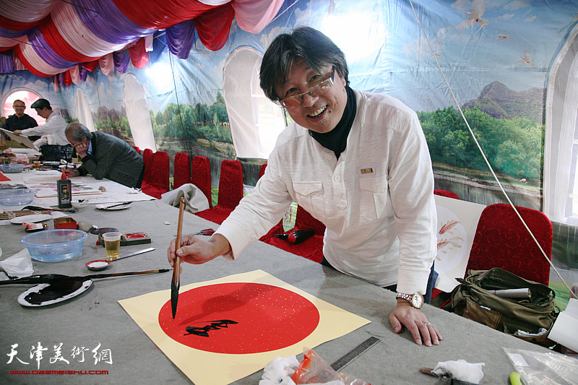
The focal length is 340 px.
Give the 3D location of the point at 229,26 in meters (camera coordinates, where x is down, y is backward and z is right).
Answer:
(-1.81, -3.74, -0.65)

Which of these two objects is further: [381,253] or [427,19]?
[427,19]

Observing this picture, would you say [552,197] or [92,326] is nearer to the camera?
[92,326]

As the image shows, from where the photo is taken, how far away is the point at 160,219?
6.79 feet

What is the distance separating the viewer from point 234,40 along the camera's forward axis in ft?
13.0

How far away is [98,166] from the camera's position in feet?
12.8

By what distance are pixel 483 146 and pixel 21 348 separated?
2354 millimetres

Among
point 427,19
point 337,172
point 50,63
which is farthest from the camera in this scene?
point 50,63

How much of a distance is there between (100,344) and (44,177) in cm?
373

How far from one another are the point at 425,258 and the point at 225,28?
3.59 m

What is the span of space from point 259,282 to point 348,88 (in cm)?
72

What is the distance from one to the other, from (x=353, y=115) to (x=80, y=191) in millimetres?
2712

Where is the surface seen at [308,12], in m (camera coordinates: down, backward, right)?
(-1.54, -2.95, 0.17)

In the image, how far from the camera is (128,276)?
1218 millimetres

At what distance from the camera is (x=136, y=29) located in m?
4.57

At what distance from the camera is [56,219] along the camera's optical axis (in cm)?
175

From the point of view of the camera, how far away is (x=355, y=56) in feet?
8.89

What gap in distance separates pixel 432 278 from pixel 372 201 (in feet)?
1.39

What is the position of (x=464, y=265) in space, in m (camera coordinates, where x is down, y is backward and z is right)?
(0.45, -2.14, 1.10)

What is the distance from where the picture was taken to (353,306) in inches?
40.1

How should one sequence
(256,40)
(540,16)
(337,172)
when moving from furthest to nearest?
1. (256,40)
2. (540,16)
3. (337,172)

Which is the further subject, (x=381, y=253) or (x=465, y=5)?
(x=465, y=5)

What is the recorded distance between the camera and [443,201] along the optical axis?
2295 millimetres
